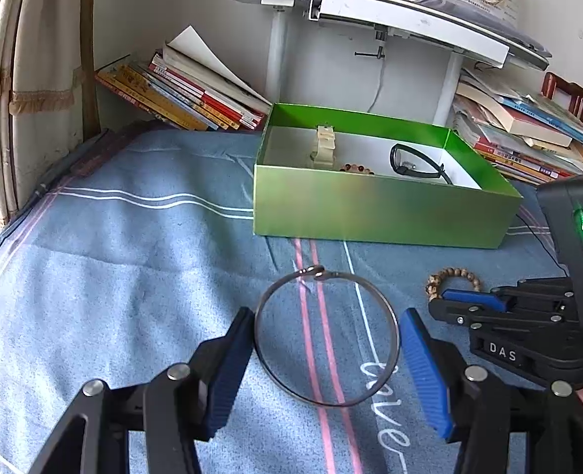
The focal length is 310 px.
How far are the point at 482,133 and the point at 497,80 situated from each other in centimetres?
10.9

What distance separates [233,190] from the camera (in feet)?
1.15

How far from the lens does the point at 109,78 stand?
1.290 feet

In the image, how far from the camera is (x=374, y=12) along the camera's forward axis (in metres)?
0.26

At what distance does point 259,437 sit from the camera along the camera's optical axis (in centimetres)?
15.0

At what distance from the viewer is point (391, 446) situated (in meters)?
0.15

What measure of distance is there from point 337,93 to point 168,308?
1.799 feet

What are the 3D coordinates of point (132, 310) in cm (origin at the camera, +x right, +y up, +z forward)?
(-12.3, -5.6, 21.0)

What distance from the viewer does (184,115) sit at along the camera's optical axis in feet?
1.52

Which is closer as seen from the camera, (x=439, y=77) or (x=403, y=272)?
(x=403, y=272)

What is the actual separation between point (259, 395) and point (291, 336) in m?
0.05

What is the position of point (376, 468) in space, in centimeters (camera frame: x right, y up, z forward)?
(4.4, -13.4, 13.5)

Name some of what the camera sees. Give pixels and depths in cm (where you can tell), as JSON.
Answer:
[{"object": "box", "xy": [377, 212], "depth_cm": 27.1}, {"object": "bracelet", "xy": [452, 280]}, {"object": "cream watch", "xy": [324, 150], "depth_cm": 35.7}, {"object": "white desk", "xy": [377, 7], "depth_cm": 25.7}, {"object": "thin silver bangle", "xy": [327, 335]}, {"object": "black watch", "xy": [414, 162], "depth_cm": 43.6}]

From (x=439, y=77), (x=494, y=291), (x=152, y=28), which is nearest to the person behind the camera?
(x=494, y=291)

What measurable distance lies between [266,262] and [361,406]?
0.14 m

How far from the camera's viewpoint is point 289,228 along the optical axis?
0.28m

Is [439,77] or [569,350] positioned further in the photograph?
[439,77]

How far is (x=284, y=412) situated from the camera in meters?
0.16
